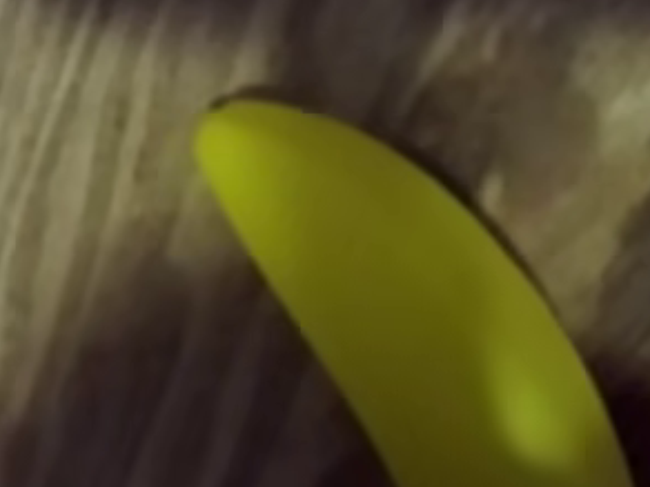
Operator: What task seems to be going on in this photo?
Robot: No particular task can be made out from this blurry close-up view.
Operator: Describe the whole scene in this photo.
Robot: A smooth, curved yellow object with a rounded tip reaches up from the bottom edge of the photo. Behind it is a blurry, streaky surface in beige and dark brown tones. The picture is dim and out of focus.
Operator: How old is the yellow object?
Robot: The photo can't show how old it is, so I can't tell.
Operator: Give me the depth of the point at (441, 396).
Robot: approx. 0.133 m
